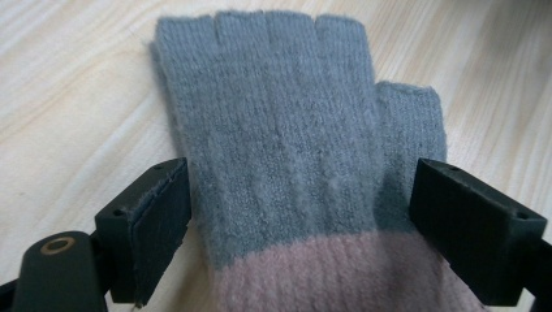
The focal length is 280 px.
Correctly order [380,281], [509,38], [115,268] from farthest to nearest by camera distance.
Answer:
[509,38] > [380,281] > [115,268]

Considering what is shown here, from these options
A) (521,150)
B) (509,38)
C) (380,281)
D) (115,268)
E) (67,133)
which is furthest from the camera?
(509,38)

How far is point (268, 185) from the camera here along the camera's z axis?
92mm

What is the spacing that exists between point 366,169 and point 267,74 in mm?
49

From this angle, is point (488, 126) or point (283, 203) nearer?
point (283, 203)

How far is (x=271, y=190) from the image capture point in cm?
9.1

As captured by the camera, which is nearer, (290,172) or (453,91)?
(290,172)

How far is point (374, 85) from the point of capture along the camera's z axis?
0.116 meters

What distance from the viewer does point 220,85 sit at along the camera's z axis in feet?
0.332

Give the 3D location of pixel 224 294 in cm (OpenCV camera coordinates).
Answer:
(-1.5, 4.1, 8.2)

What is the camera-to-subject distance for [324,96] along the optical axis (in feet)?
0.339

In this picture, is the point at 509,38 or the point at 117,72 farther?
the point at 509,38

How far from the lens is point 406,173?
101 mm

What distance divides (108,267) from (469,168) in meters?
0.147

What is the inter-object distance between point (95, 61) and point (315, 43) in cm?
9.8

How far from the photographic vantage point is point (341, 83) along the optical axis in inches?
4.31

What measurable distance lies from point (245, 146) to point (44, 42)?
0.357ft

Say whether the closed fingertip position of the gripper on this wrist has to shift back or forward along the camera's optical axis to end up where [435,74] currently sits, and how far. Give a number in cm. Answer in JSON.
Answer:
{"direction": "forward", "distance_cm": 3.4}

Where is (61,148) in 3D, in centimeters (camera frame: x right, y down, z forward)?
(-8.5, -0.3, 11.2)

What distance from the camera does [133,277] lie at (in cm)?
6.1

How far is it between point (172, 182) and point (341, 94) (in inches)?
2.69

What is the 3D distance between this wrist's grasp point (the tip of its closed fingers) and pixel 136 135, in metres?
0.070

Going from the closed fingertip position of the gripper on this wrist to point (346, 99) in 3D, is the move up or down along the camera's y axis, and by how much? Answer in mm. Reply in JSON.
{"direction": "up", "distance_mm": 28}

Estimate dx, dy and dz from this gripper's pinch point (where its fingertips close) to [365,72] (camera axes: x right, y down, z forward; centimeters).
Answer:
(2.7, -4.1, 0.5)

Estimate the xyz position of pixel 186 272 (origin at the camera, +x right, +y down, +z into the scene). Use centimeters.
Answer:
(-3.2, 4.3, 10.3)

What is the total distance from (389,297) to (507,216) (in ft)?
0.137

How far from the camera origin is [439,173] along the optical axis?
8.3 centimetres
